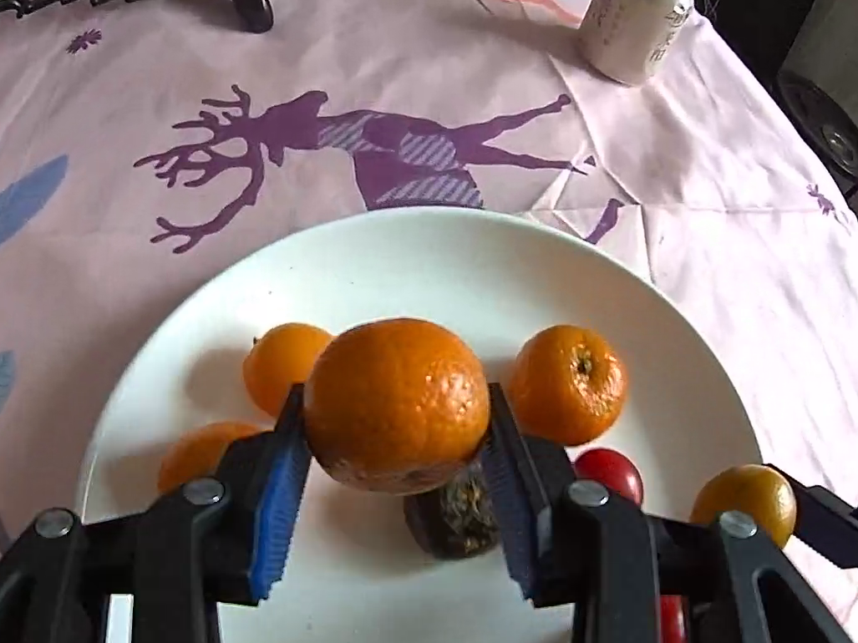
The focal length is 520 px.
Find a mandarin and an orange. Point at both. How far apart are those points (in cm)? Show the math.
Mandarin: at (279, 362), depth ≈ 15.5 cm
Orange: at (395, 396), depth ≈ 9.4 cm
Offset across the image ≈ 3.6 cm
Depth offset = 15.5 − 9.4 = 6.1 cm
Straight-line distance = √(offset across the image² + depth offset²) = √(3.6² + 6.1²) = 7.1 cm
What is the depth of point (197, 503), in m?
0.07
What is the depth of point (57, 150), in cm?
22.9
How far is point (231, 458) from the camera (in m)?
0.09
